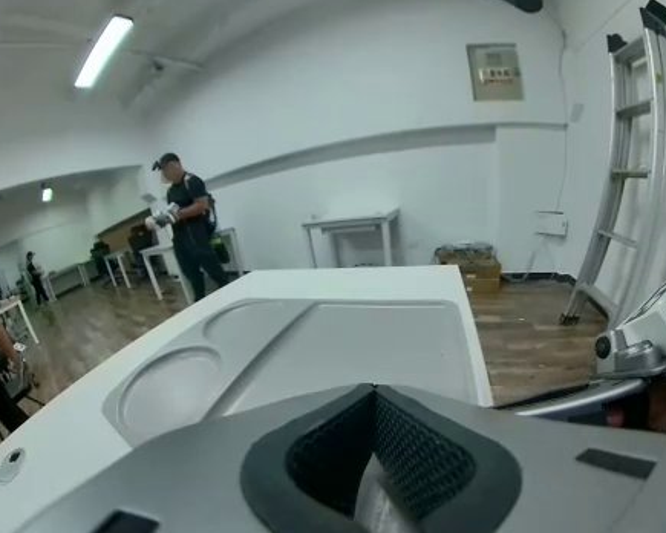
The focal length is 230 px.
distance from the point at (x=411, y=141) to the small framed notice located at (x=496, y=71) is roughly one hundred two centimetres
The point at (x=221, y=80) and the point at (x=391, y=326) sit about three hundred fifty-five centimetres from each other.
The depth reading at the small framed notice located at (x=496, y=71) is one hundred thirty-one centimetres.
